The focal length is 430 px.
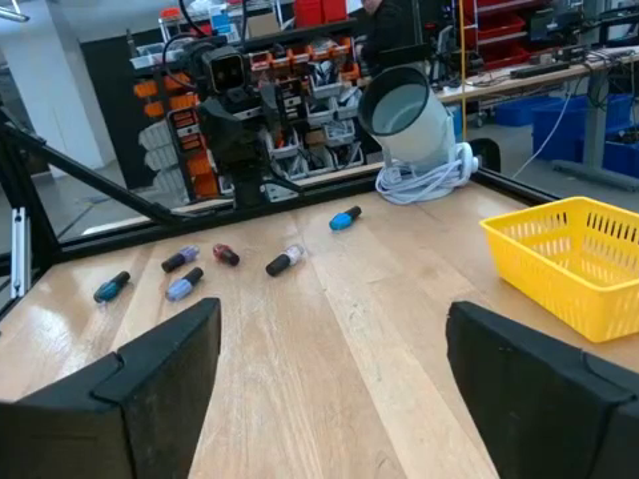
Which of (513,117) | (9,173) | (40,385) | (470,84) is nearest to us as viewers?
(40,385)

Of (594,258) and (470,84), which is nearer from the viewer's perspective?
(594,258)

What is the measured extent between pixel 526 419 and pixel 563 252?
425 millimetres

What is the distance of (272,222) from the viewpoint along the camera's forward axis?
715 mm

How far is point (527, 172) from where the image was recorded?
10.755 ft

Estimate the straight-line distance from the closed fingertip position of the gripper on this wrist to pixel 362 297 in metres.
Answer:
0.347

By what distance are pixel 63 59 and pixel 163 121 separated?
279.4cm

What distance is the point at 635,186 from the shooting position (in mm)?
2699

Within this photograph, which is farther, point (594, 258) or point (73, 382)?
point (594, 258)

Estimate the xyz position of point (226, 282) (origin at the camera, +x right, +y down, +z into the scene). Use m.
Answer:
(-0.117, 0.054, 0.534)

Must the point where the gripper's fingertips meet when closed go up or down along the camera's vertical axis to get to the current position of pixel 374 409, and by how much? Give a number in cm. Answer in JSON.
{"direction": "down", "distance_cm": 10.1}

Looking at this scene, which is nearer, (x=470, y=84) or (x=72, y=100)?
(x=470, y=84)

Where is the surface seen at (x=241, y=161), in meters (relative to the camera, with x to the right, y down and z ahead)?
(-0.132, -0.131, 0.720)

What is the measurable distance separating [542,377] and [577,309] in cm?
30.9

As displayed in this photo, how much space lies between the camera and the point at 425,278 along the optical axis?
0.466 meters

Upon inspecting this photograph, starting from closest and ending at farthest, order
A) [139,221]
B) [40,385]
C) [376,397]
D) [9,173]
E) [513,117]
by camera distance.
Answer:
[376,397] < [40,385] < [9,173] < [139,221] < [513,117]

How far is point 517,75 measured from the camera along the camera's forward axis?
2.494 m

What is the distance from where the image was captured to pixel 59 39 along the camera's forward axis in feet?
14.335

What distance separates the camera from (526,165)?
3.377 metres

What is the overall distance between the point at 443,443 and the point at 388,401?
0.051 m

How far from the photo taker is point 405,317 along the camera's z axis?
0.407m

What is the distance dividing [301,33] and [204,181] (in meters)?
1.055

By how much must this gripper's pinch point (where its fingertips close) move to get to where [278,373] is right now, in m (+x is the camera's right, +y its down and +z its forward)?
(-0.037, 0.093, 0.250)

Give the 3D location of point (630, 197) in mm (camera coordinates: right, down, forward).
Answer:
(1798, -243, 2629)

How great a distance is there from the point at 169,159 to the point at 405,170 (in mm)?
2347

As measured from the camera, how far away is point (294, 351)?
1.258 ft

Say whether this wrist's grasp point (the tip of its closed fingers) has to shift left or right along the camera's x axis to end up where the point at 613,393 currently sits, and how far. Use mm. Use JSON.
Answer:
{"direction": "right", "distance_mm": 39}
